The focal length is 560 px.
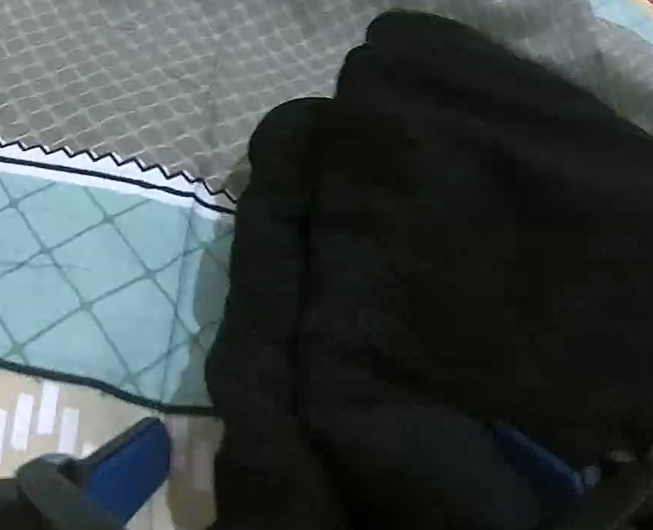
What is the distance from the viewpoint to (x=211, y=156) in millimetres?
220

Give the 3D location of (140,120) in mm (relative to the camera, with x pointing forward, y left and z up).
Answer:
(218, 77, 60)

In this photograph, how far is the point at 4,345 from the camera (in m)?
0.140

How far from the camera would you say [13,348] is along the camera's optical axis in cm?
14.0

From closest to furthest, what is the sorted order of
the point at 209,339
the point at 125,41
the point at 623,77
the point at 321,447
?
the point at 321,447
the point at 209,339
the point at 125,41
the point at 623,77

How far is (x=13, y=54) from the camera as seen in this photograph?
0.702 feet

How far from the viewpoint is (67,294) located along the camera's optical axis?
159 millimetres

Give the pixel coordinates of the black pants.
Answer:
(474,268)

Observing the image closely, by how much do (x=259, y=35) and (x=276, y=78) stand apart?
0.035 metres

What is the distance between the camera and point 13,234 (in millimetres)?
164

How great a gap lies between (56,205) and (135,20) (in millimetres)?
126

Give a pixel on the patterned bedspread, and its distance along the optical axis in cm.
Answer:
[19, 26], 22.4 cm

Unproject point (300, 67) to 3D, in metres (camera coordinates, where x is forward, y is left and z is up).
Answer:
(0.273, 0.014, 0.100)

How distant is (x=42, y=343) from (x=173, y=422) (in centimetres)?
4.5

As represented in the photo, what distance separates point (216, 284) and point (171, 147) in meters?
0.069

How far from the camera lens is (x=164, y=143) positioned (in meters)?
0.215

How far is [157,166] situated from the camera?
20.6cm

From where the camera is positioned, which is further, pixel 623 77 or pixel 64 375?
pixel 623 77
